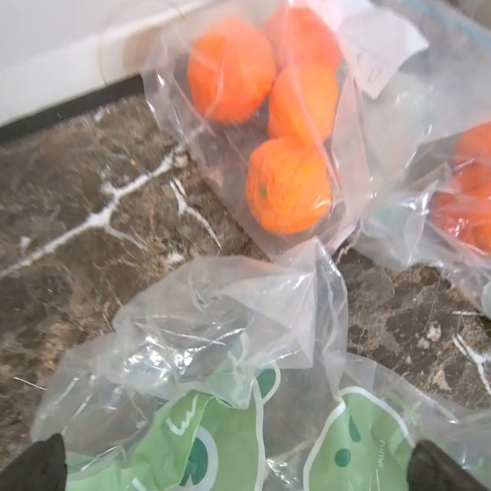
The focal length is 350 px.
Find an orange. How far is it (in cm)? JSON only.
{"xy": [231, 64], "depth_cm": 26.5}
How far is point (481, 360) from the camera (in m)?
0.298
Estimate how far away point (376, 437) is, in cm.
21.3
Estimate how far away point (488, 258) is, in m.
0.278
